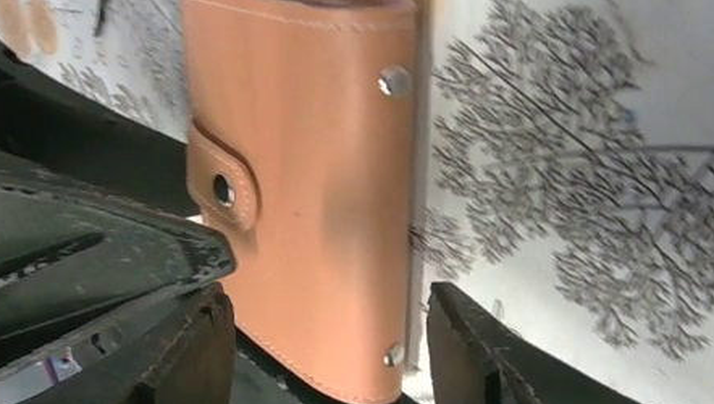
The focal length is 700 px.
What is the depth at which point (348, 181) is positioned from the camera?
16.3cm

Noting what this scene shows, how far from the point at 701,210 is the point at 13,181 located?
0.485 ft

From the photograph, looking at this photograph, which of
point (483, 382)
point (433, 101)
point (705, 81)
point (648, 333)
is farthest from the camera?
point (433, 101)

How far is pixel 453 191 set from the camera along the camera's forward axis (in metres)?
0.165

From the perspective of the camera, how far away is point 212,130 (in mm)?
193

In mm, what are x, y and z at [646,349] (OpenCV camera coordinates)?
(58, 30, 141)

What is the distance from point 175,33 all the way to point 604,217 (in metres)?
0.155

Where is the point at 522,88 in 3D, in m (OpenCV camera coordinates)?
(0.033, -0.023, 0.143)

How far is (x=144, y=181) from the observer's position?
0.223 metres

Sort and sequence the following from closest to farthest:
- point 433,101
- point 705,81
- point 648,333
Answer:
1. point 705,81
2. point 648,333
3. point 433,101

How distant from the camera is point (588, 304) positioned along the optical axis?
14.7 centimetres

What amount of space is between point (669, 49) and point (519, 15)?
30 millimetres

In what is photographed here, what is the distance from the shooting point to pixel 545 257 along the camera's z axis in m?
0.152

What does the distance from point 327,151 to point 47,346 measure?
92 millimetres

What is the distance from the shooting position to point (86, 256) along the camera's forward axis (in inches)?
7.02

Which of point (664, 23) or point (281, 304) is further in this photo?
point (281, 304)

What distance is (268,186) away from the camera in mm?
182

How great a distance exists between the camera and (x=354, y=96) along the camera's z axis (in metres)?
0.152

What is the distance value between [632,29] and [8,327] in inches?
6.55

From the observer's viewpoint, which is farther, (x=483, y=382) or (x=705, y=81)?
(x=705, y=81)

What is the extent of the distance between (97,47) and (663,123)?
22.5 cm

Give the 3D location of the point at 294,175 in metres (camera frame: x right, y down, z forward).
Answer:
(-0.016, -0.007, 0.172)
